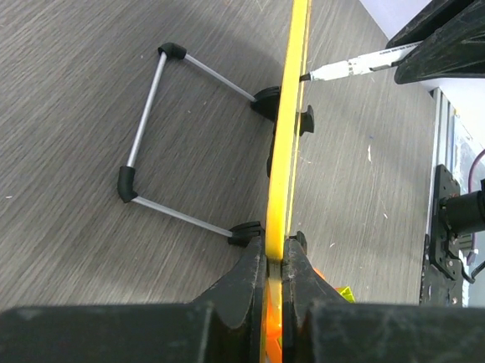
(1) fingers to the marker how far
Solution: About 12cm from the marker.
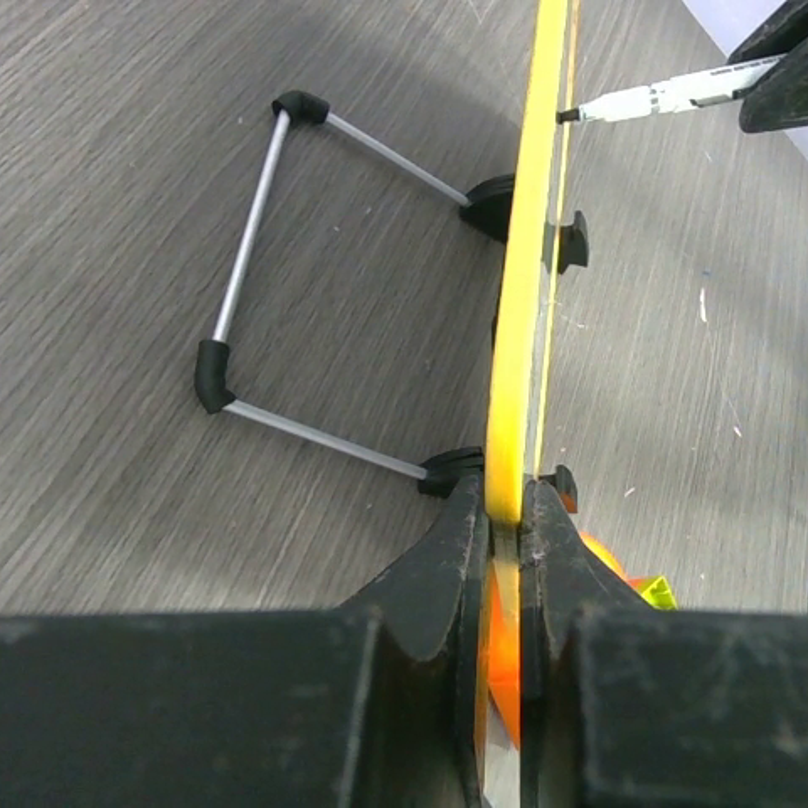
(2) fingers to the marker how far
Solution: About 14cm from the marker.
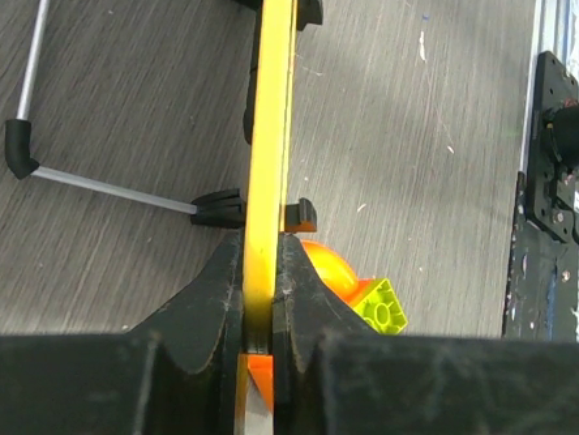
(3) fingers to the lime-green studded brick how far
Solution: About 20cm from the lime-green studded brick.
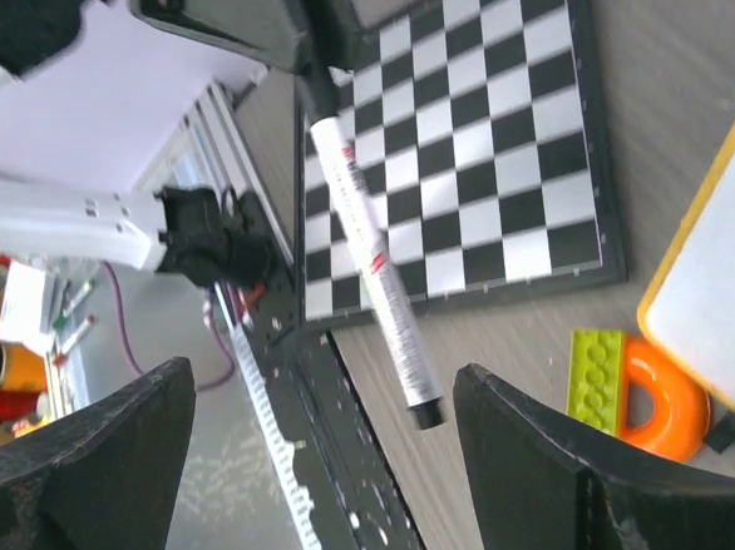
(4) fingers to the lime-green studded brick how far
Solution: About 28cm from the lime-green studded brick.
